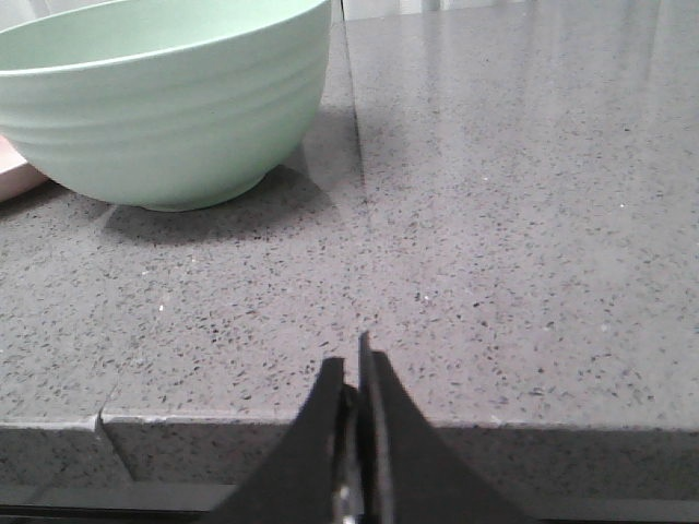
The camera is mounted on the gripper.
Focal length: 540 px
How far apart, point to point, are point 442,343 and the bowl near 164,103 in cm? Tell me briefly. It comes to 15.0 cm.
How far apart, point to point, are point 163,195 and point 283,238 in cm? Tell me briefly. It comes to 6.4 cm.
How far apart, point to point, are point 120,336 and point 182,203 in cm? Tell me briefly. It comes to 9.3 cm.
How far apart, point to point, are point 71,288 and point 387,332 in cm? Tell me briefly. It comes to 15.5 cm.
Is the bowl near 164,103 located more distant from the camera compared to point 283,238? True or false? False.
Say the depth of point 163,195. Answer in cm. Tell me briefly. About 27.0 cm.
What's the range from the camera to point 442,343 in cm? Tell me briefly. About 19.7 cm from the camera.
farther from camera: point 71,288 than point 387,332? True or false? True.
